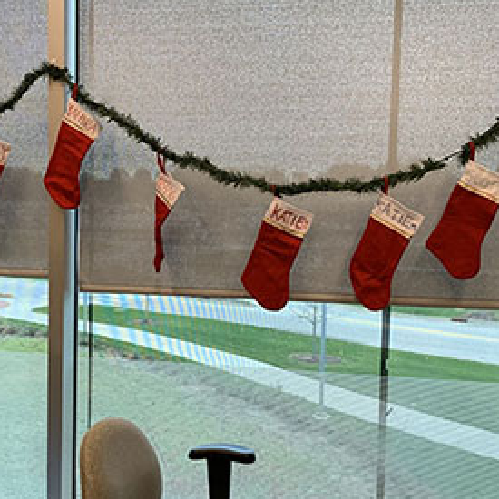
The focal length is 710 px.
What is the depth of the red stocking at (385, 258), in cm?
242.4
